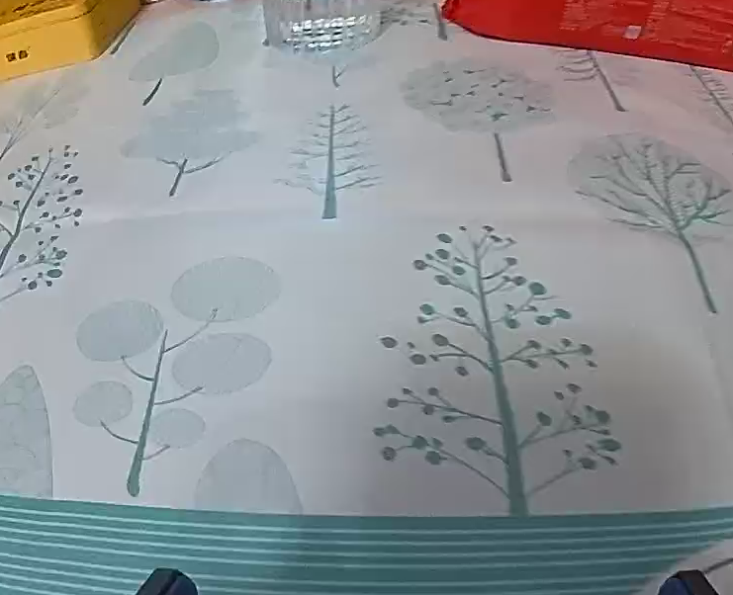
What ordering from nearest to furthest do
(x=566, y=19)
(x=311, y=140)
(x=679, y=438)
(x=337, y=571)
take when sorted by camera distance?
(x=337, y=571) → (x=679, y=438) → (x=311, y=140) → (x=566, y=19)

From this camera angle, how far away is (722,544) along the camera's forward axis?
0.168 m

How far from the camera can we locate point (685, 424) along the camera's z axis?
198 millimetres

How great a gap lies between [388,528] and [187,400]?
0.085m

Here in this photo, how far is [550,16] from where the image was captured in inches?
14.20

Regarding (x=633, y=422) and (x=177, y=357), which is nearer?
(x=633, y=422)

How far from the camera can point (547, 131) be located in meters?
0.311

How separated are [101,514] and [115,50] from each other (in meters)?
0.350

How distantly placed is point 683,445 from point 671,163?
0.569 ft

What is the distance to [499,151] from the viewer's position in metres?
0.297

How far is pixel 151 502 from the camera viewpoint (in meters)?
0.184

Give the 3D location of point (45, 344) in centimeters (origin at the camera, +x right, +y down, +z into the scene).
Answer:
(-13.4, 1.4, 22.9)

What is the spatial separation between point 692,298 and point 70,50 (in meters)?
0.429

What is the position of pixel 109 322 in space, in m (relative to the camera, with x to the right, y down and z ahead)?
(-0.105, 0.007, 0.234)

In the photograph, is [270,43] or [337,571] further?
[270,43]

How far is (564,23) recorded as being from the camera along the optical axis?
14.30 inches

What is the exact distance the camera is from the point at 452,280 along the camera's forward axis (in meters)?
0.242

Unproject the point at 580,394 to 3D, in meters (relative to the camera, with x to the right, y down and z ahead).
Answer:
(0.077, 0.034, 0.207)

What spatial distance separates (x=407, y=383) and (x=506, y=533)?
6.3 centimetres

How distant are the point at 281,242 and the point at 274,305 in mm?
35

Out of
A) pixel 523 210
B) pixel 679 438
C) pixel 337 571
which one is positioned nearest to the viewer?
pixel 337 571

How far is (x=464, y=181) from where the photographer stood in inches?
11.09

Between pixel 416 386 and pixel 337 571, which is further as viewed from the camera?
pixel 416 386
